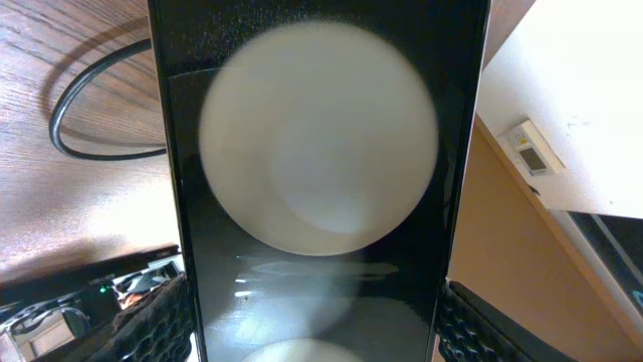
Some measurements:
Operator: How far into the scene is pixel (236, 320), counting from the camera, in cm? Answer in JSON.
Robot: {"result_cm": 9.3}
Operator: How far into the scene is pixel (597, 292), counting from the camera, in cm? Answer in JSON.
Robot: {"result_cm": 80.1}
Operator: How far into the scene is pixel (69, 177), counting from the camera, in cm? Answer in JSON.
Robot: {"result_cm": 23.8}
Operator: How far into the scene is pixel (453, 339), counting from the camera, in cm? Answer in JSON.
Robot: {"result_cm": 8.8}
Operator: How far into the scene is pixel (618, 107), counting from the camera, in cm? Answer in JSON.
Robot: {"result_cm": 43.2}
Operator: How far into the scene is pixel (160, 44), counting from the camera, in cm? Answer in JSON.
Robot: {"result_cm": 7.0}
